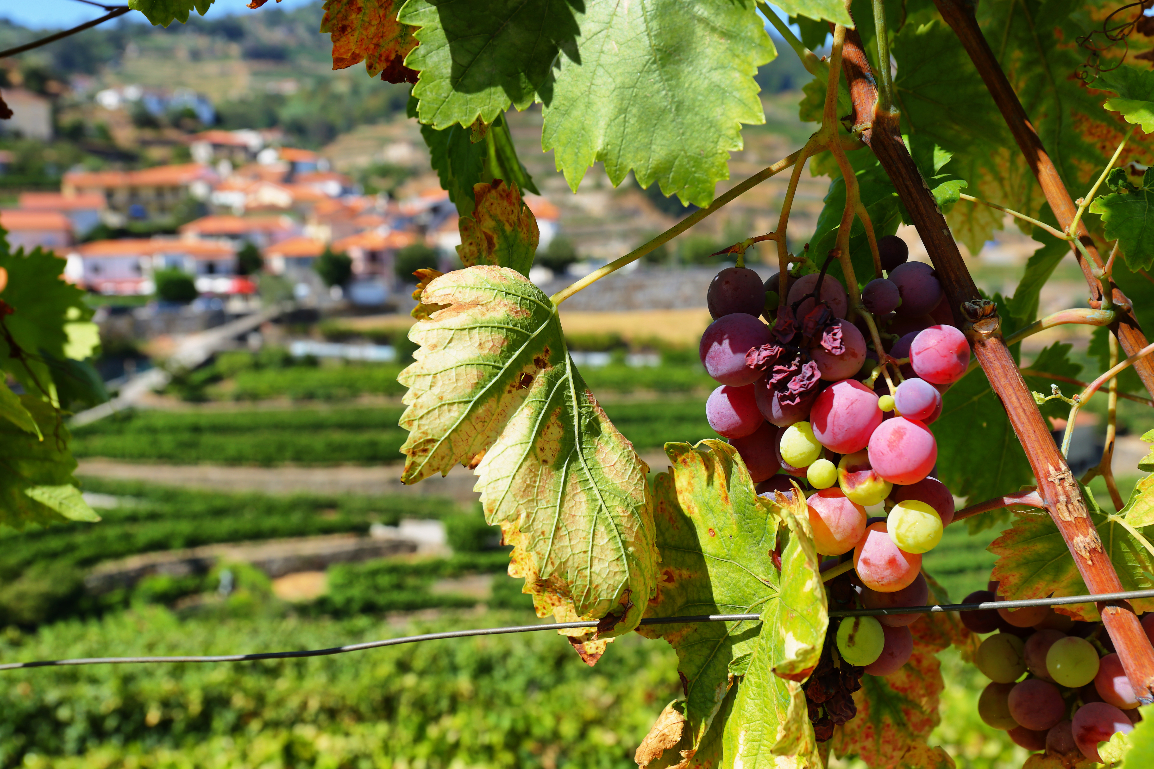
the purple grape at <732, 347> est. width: 0.018 meters
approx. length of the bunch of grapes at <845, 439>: 0.117 meters
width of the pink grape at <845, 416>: 0.019 meters
